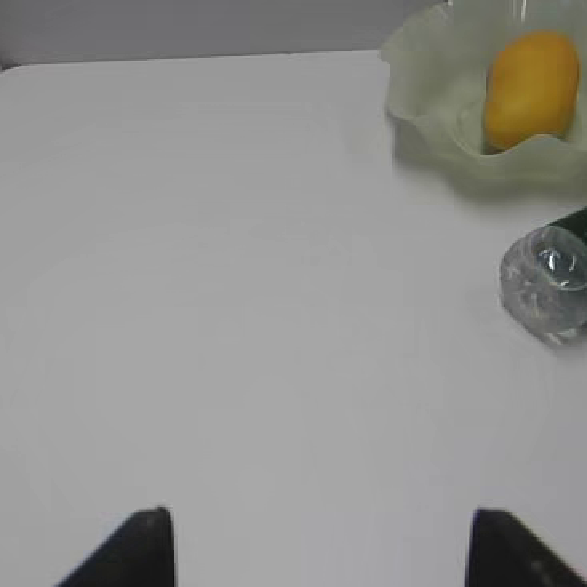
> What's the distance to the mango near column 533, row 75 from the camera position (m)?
0.537
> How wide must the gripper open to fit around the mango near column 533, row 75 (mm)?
59
